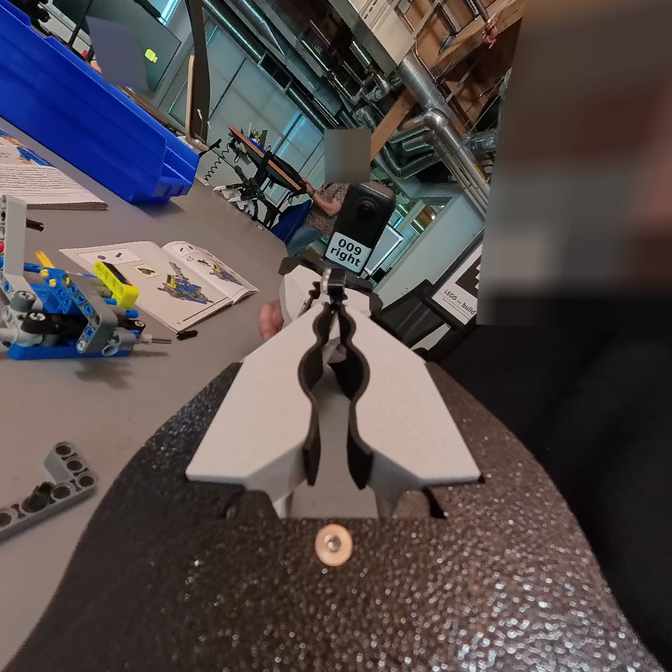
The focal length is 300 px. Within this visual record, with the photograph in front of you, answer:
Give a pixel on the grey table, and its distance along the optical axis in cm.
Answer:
[113,399], 15.9 cm

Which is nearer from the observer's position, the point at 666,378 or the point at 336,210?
the point at 666,378

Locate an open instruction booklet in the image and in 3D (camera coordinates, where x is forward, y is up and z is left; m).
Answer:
(160, 279), at (0.289, 0.054, 0.169)

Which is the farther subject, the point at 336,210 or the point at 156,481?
the point at 336,210

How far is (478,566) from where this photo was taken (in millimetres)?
47

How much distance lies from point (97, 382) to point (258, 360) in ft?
0.398

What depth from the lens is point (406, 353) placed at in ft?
0.331

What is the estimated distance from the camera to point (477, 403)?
82 millimetres

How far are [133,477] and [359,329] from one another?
0.259 ft

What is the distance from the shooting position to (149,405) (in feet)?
0.562

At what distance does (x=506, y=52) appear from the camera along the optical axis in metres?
2.942

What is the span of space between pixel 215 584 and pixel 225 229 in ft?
2.717

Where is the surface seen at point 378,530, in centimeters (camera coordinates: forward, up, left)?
(5.2, -3.3, -0.7)

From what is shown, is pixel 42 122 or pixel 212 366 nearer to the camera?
pixel 212 366

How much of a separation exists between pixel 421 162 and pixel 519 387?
487.7 cm

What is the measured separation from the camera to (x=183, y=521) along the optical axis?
56 millimetres

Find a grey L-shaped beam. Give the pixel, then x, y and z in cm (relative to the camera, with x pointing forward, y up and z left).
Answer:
(44, 491), at (10.2, -5.3, 9.9)

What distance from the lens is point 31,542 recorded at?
97 millimetres

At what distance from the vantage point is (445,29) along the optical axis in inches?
129.27

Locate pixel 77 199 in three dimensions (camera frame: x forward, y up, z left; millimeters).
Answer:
(302, 137, 259)

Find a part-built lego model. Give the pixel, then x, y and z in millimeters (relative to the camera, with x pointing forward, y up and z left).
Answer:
(67, 309), at (152, 13, 135)
